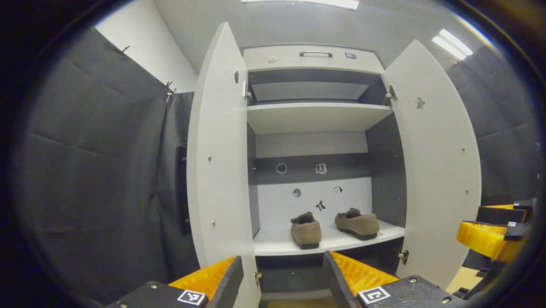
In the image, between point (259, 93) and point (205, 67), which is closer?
point (205, 67)

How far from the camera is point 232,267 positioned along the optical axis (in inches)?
4.82

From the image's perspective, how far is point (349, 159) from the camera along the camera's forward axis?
0.729 metres

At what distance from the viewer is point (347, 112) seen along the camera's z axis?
0.565 metres

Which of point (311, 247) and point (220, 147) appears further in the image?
point (311, 247)

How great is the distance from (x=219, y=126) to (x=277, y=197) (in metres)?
0.491

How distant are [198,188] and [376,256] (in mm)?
695

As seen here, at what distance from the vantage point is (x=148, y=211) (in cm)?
77.7

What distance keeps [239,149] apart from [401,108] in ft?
1.686

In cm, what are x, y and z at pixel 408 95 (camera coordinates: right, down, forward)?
(40.4, -21.2, 37.8)

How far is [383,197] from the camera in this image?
1.887ft

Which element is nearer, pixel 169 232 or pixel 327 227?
pixel 327 227

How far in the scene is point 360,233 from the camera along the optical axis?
17.20 inches

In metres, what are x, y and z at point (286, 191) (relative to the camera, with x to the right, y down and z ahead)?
(0.055, 0.174, 0.701)

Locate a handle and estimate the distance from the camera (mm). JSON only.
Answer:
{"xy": [316, 54], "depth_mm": 567}

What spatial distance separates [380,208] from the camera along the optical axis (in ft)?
1.958

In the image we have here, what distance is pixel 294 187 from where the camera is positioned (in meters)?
0.704

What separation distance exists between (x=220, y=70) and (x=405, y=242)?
2.377 ft
